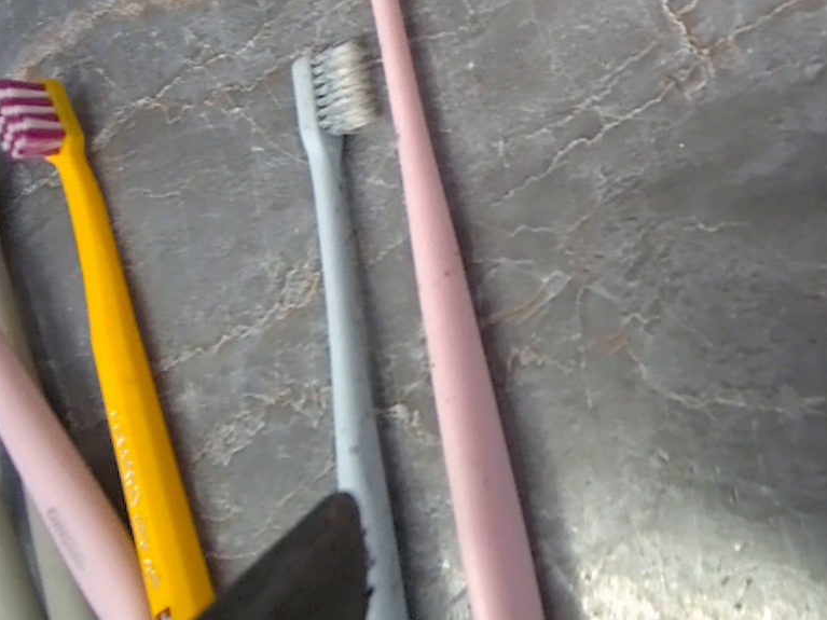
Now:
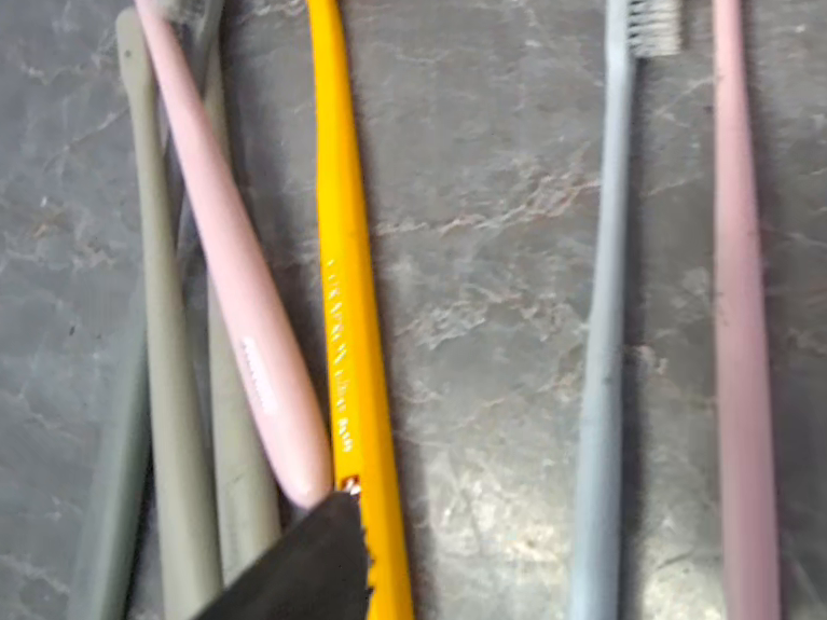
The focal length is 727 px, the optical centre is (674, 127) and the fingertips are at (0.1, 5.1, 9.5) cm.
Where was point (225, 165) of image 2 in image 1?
[16, 346]
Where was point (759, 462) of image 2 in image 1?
[492, 481]
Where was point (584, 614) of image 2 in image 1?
out of view
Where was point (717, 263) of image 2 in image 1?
[423, 309]
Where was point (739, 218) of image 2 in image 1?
[435, 261]
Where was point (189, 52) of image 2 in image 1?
out of view
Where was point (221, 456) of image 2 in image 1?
out of view
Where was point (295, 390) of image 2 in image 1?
[109, 543]
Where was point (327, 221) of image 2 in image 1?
[106, 374]
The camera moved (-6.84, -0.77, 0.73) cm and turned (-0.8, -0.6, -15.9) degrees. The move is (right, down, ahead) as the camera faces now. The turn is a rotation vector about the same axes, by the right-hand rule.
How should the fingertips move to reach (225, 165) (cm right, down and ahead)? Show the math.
Same point in image 1: (16, 346)
Lens distortion: small
Corrected for the turn = (16, 346) rotated by (0.8, 0.6, 15.9) degrees = (-2, 148)
Shift in x = -2 - 225 = -227 px
Pixels from centre = -2 - 674 = -676 px
Depth = (focal length * move right - pixels from centre * move ahead) / shift = (727 * (-6.84) - (-676) * 0.73) / (-227) = (-4972.68 - (-493.48)) / (-227) = -4479.2 / (-227) = 19.7 cm
Right of the camera = (x - centre x) * depth / focal length = (225 - 674) * 19.7 / 727 = -12.2 cm
Down from the camera = (y - centre y) * depth / focal length = (165 - 127) * 19.7 / 727 = 1.0 cm
From the fingertips = (right, down, depth) - fingertips = (-12.2, 1.0, 19.7) - (0.1, 5.1, 9.5) = (-12.3, -4.1, 10.2) cm
Would closing now pinch that exact spot? no
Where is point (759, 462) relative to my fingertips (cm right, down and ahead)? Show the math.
Same point in image 1: (492, 481)
Lens distortion: small
Corrected for the turn = (492, 481) rotated by (0.8, 0.6, 15.9) degrees = (413, 406)
Shift in x = 413 - 759 = -346 px
Pixels from centre = 413 - 674 = -261 px
Depth = (focal length * move right - pixels from centre * move ahead) / shift = (727 * (-6.84) - (-261) * 0.73) / (-346) = (-4972.68 - (-190.53)) / (-346) = -4782.15 / (-346) = 13.8 cm
Right of the camera: about 1.6 cm
Down from the camera: about 5.9 cm
From the fingertips = (right, down, depth) - fingertips = (1.6, 5.9, 13.8) - (0.1, 5.1, 9.5) = (1.5, 0.8, 4.3) cm
Would closing now pinch that exact spot? no
